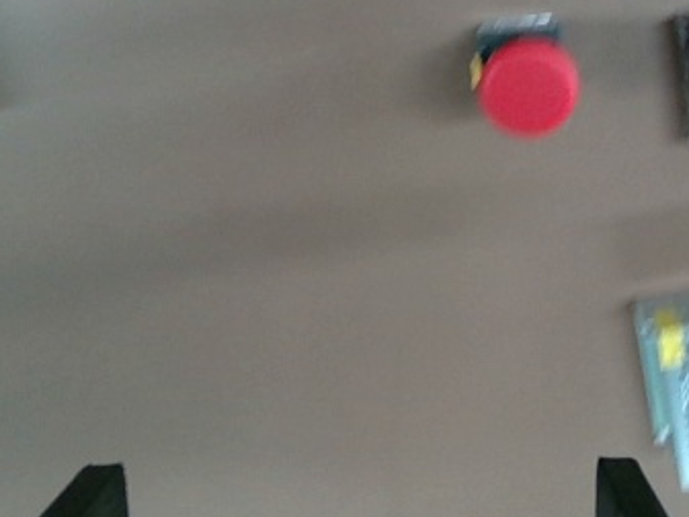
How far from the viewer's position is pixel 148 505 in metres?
0.532

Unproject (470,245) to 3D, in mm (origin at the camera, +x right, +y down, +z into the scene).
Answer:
(67, -7, 420)

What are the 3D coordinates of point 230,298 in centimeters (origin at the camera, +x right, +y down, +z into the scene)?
(-6.2, 2.1, 45.4)

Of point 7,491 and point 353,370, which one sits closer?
point 353,370

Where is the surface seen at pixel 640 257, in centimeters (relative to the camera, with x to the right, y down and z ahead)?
(15.7, 0.0, 41.0)

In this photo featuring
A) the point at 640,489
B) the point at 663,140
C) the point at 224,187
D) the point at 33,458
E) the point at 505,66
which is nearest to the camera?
the point at 640,489

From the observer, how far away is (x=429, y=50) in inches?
14.80

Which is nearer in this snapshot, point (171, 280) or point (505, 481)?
point (171, 280)

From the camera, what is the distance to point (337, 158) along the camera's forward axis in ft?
1.338

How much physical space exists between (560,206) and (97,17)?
0.821 feet

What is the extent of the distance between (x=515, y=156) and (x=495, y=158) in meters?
0.010

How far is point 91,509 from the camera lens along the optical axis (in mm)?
142

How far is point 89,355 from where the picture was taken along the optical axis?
1.590 feet

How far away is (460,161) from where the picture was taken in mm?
399

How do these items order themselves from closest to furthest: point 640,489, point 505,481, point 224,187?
point 640,489, point 224,187, point 505,481

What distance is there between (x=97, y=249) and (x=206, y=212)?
67 millimetres

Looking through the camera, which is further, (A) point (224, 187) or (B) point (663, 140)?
(A) point (224, 187)

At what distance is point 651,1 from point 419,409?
0.259m

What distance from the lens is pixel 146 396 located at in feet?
1.617

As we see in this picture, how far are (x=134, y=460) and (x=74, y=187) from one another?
0.181m

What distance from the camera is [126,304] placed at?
0.465 metres

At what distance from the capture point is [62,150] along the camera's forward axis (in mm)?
427

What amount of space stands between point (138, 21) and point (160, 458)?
26.8 cm
